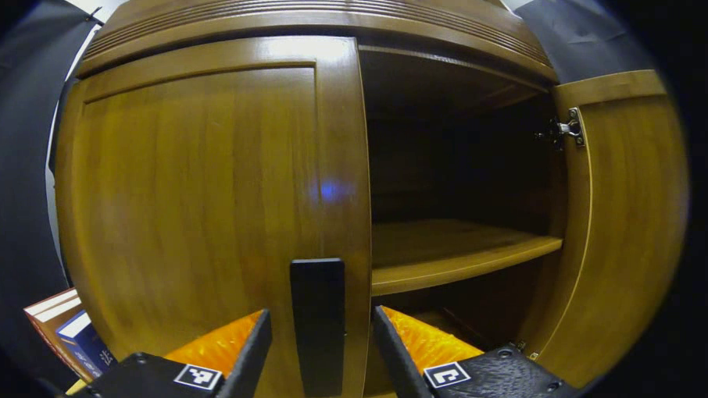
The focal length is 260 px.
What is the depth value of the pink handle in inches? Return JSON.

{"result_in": null}

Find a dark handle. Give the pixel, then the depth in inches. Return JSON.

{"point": [317, 325], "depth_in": 5.4}

